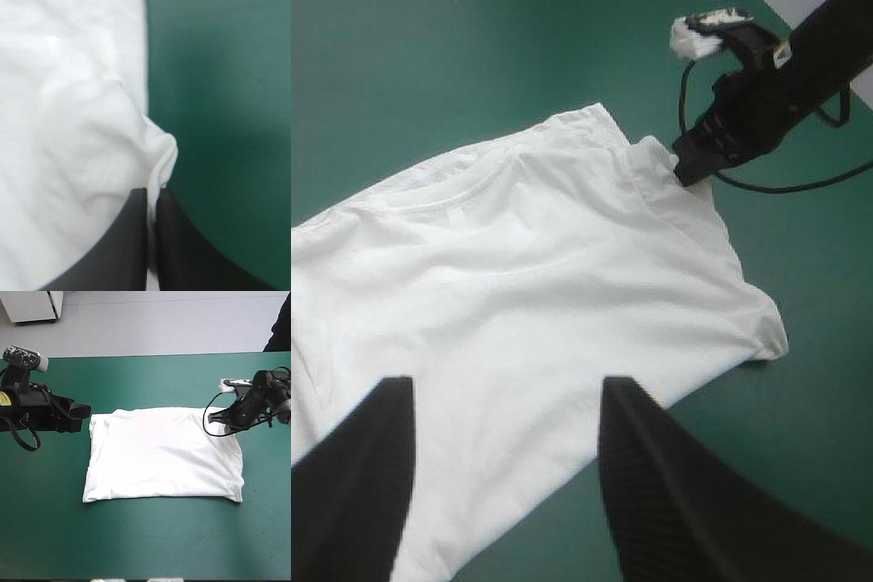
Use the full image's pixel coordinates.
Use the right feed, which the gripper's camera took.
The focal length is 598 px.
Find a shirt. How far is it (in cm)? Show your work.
Pixel: (487, 292)
Opposite edges: (384, 180), (580, 470)
Size in pixels = √((580 - 384)² + (470 - 180)²) = 350 px
True size ≈ 29.0 cm
Distance from the camera = focal length · true size / size in pixels = 598 · 29.0 / 350 = 49.5 cm
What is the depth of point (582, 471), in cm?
45.4
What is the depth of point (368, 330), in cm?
46.9
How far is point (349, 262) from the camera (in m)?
0.489
